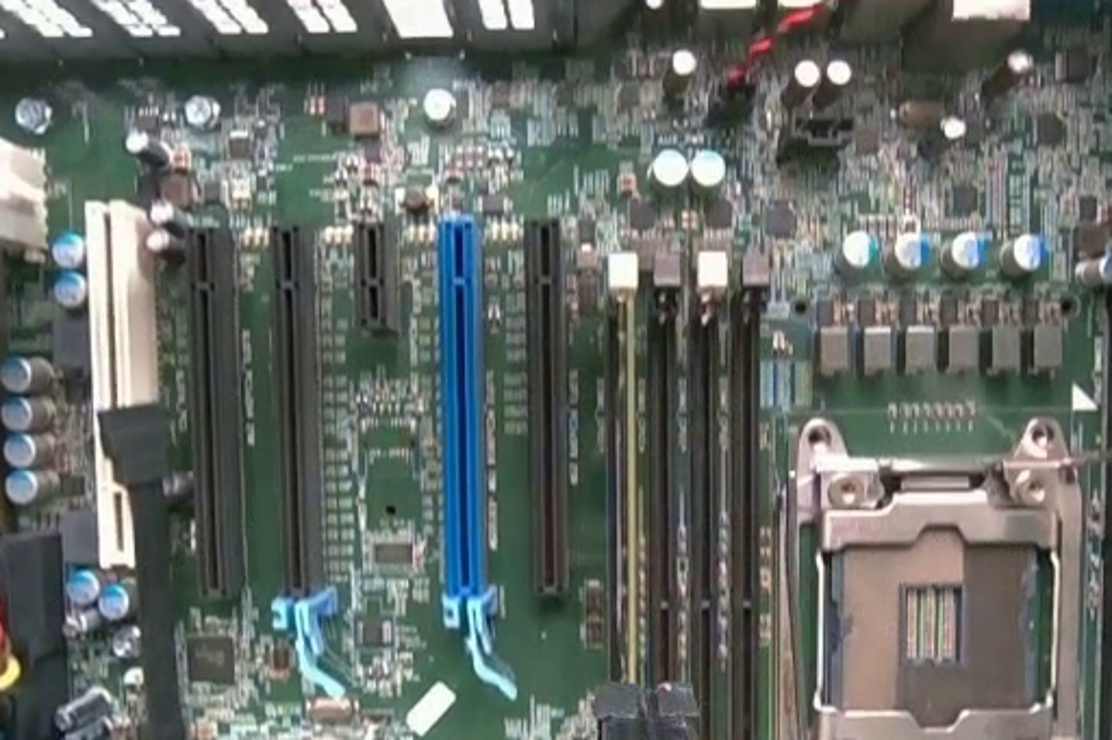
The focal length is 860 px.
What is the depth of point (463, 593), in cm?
20.6
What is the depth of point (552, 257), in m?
0.204
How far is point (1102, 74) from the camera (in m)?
0.209
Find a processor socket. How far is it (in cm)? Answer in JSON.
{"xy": [945, 556], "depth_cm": 21.2}
